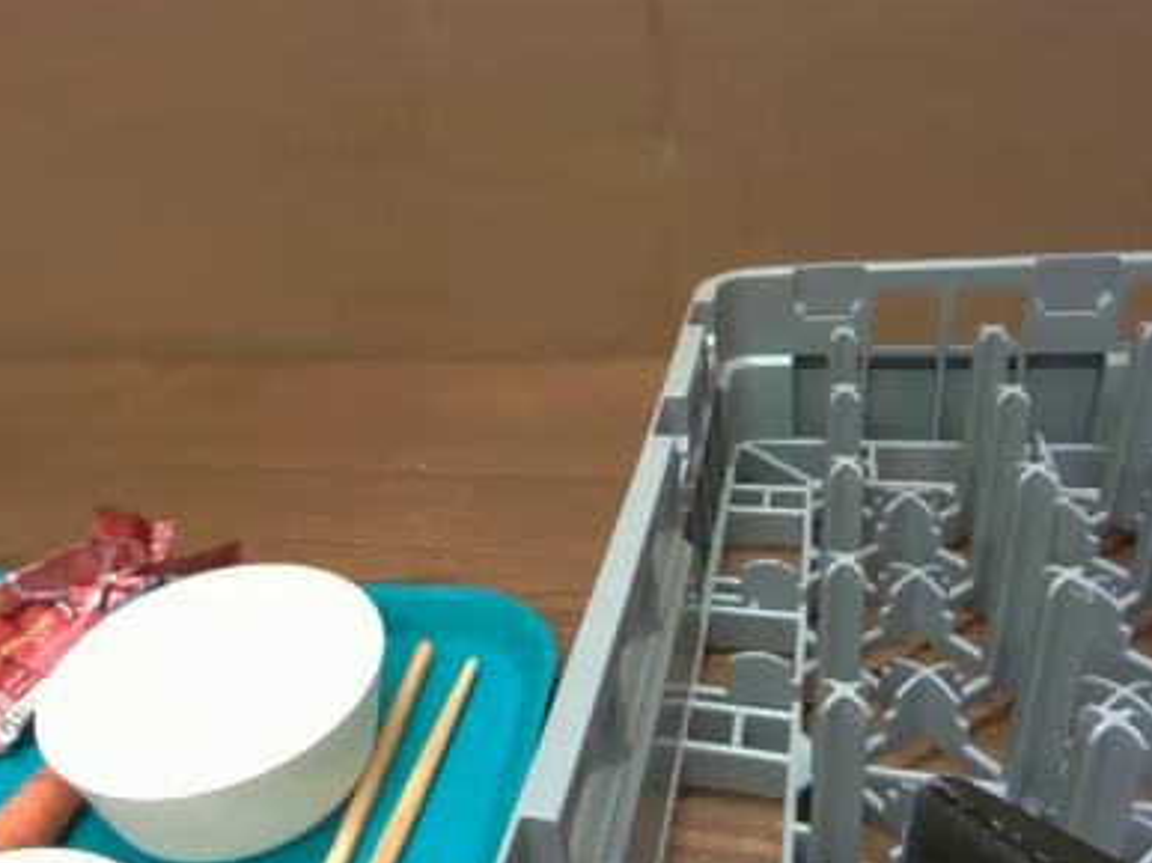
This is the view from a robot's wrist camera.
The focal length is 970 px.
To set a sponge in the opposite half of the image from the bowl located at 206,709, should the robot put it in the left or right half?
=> Right
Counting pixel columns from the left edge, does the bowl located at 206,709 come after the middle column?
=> No
